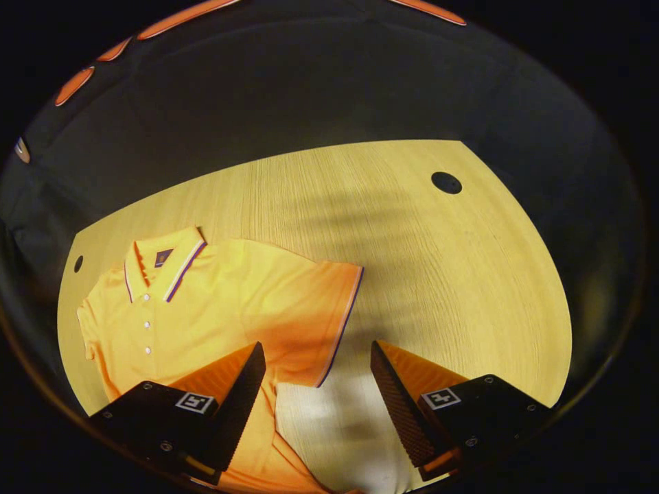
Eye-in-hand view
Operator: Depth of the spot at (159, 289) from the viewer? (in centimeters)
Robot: I'd estimate 22.1 centimeters.
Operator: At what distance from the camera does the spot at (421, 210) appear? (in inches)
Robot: That's 11.0 inches.
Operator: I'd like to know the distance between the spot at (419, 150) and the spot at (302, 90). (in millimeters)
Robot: ~244 millimeters
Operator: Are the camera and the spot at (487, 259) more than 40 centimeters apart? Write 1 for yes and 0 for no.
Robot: 0
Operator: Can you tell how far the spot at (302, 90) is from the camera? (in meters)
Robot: About 0.239 meters from the camera.
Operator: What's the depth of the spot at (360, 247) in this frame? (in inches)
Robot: About 10.0 inches from the camera.
